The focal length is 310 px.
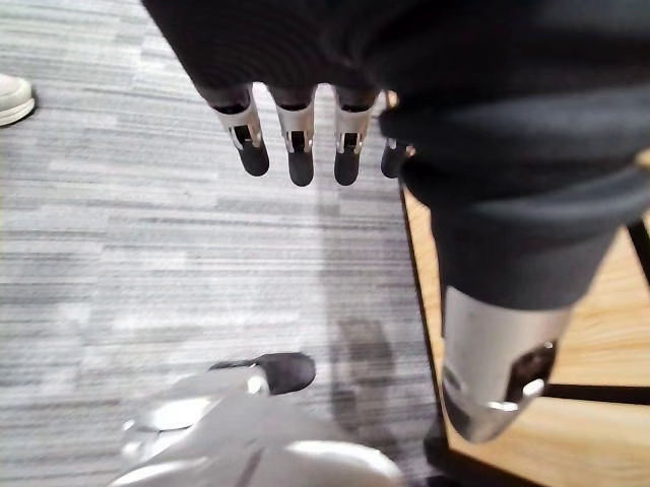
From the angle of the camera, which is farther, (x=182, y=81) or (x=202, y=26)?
(x=182, y=81)

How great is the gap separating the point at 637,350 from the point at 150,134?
950 mm

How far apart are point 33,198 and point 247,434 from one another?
0.734 m

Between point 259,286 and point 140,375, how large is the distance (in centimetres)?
26.6

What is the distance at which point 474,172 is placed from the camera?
0.057 meters

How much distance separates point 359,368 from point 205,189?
53.4cm

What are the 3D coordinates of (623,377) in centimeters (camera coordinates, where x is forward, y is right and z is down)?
(32.4, 30.8, 13.4)

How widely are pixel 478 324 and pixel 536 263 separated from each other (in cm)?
2.3

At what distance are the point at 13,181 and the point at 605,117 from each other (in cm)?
93.8

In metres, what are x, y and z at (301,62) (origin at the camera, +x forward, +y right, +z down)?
(0.074, -0.008, -0.046)

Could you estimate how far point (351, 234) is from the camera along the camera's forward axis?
29.95 inches

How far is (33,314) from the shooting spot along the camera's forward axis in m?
0.568

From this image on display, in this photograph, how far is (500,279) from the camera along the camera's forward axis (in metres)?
0.067

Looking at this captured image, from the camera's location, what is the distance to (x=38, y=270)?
1.950 feet

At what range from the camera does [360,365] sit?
64.8 centimetres

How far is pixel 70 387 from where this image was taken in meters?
0.543

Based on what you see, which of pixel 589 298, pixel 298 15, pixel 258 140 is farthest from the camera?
pixel 589 298

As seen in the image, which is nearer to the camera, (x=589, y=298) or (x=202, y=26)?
(x=202, y=26)

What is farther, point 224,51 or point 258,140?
point 258,140

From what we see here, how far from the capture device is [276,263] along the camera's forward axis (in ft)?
2.274

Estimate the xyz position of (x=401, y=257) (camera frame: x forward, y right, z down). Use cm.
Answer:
(76.5, 17.0, 1.2)

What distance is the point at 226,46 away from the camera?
0.235 feet

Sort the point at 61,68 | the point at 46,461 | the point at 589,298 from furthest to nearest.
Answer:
the point at 61,68, the point at 46,461, the point at 589,298
